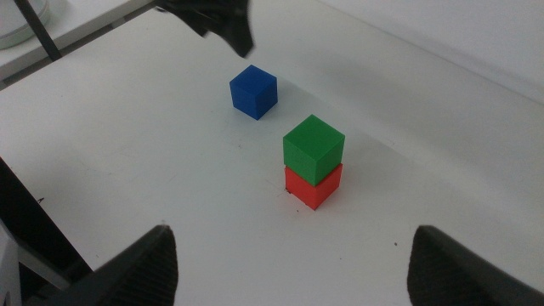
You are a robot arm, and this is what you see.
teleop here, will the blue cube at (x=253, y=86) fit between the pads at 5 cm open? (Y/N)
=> N.
